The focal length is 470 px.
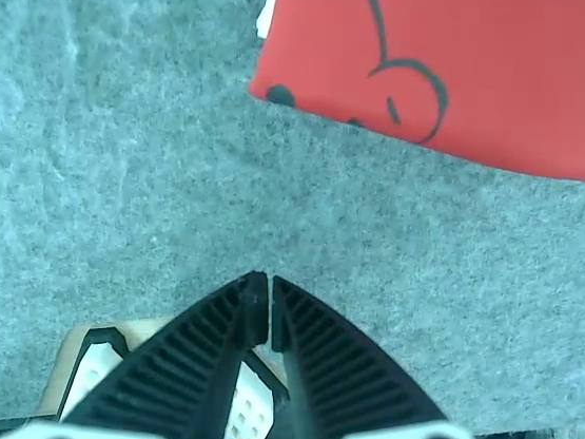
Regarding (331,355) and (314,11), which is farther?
(314,11)

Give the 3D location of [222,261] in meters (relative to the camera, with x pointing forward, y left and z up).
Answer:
(0.232, 0.034, -0.020)

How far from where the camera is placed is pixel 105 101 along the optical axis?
0.669 feet

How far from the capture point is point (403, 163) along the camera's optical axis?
0.217m

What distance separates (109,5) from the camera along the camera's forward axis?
0.191 m

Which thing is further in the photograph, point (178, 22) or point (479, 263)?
point (479, 263)

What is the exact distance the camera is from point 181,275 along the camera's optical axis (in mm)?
234

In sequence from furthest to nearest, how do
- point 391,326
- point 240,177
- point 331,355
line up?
point 391,326 > point 240,177 > point 331,355

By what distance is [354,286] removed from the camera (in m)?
0.239

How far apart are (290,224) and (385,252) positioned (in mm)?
49

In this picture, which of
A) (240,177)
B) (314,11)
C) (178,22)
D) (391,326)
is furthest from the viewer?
(391,326)

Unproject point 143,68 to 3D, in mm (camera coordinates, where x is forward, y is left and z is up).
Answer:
(199, 62, 63)

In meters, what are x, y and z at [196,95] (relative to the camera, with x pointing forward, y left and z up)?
(0.204, 0.041, 0.053)

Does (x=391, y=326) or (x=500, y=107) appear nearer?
(x=500, y=107)

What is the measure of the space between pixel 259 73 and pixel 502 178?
138 millimetres

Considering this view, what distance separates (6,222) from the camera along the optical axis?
0.731ft

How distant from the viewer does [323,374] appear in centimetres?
9.6

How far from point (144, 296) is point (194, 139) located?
3.27 inches

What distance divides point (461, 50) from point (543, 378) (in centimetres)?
21.2

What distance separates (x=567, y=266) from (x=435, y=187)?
3.26 inches

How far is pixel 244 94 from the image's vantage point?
0.669 feet

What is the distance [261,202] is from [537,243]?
0.137m

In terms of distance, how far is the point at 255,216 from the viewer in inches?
8.83
